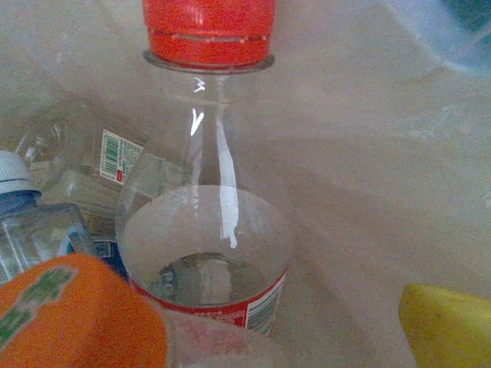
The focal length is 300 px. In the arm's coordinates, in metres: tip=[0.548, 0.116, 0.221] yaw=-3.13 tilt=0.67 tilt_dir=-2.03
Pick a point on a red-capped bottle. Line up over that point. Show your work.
Red-capped bottle: at (207, 229)
Spot straight below the gripper: (250, 298)
Gap right in the image ~ -0.014 m
Gap up in the image ~ 0.021 m
Image right, in the arm's axes = (cos(yaw), sin(yaw)) = (cos(-3.13), sin(-3.13)) = (-1.000, -0.012)
Image up, in the arm's axes = (-sin(yaw), cos(yaw)) = (0.012, -1.000)
Move = gap right * image right + gap up * image up = -0.014 * (-1.000, -0.012) + 0.021 * (0.012, -1.000) = (0.014, -0.021) m
Target = tip + move = (0.548, 0.116) + (0.014, -0.021) = (0.562, 0.095) m
Length of the move = sqrt(0.014**2 + (-0.021)**2) = 0.025 m
Lined up already (within 0.02 m)? 0.025 >= 0.02, so no
